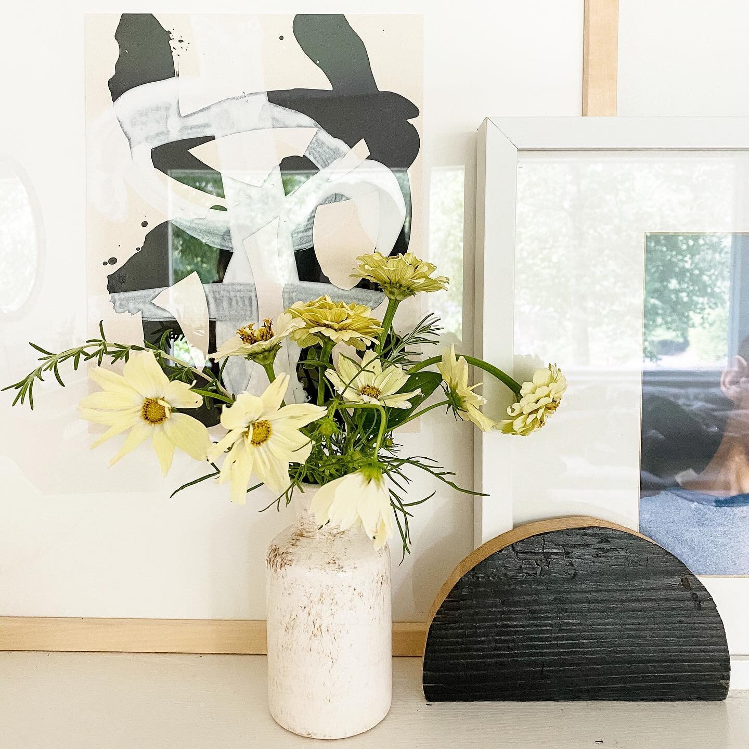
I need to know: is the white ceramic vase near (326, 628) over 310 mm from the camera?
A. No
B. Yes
B
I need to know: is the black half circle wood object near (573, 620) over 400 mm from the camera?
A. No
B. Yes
B
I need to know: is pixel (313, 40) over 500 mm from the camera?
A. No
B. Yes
B
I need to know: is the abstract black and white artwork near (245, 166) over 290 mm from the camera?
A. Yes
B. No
A
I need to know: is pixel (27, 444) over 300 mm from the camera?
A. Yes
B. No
A
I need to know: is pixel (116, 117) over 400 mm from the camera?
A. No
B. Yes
B
